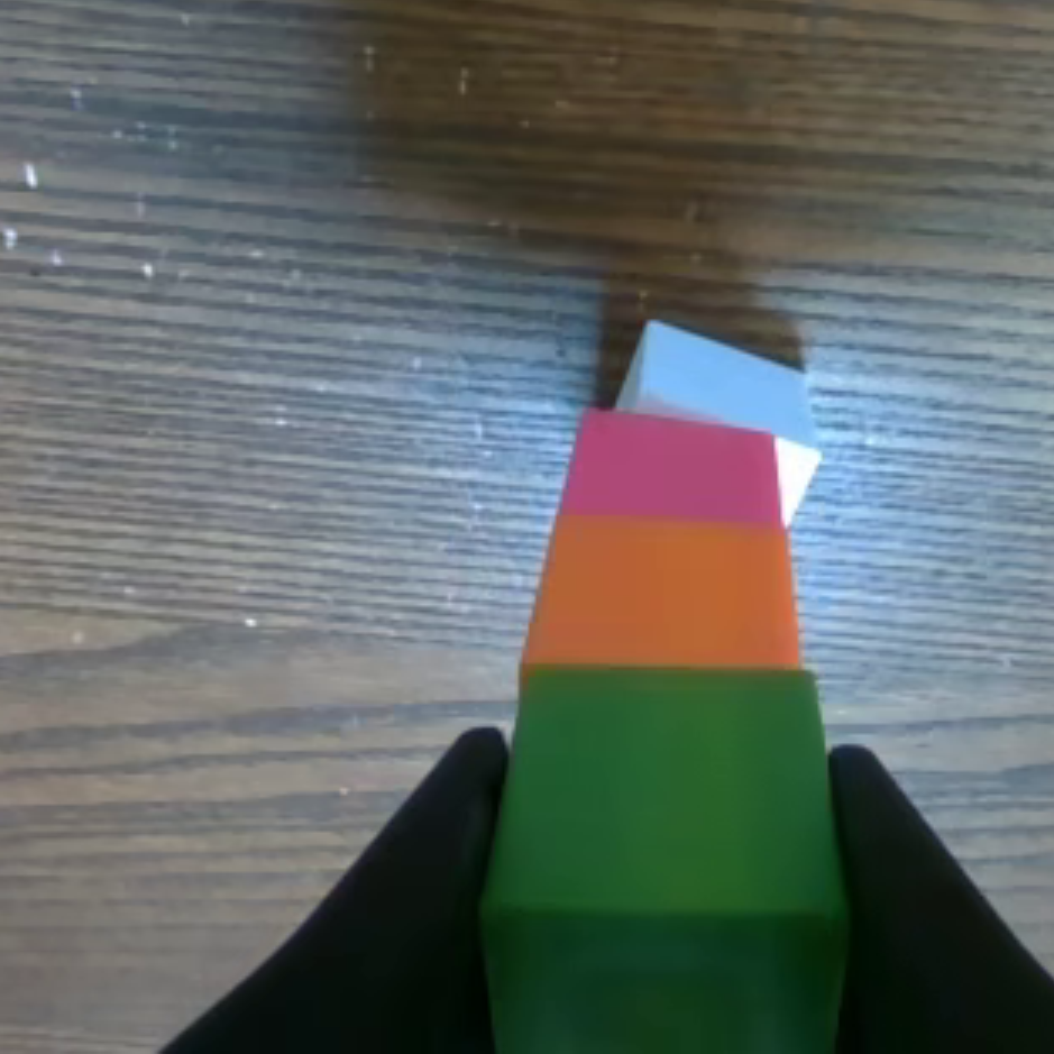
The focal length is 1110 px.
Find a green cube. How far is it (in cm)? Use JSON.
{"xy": [668, 931], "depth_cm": 7.7}
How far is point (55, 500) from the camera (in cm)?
18.5
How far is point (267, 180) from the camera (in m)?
0.16
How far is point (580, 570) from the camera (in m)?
0.11
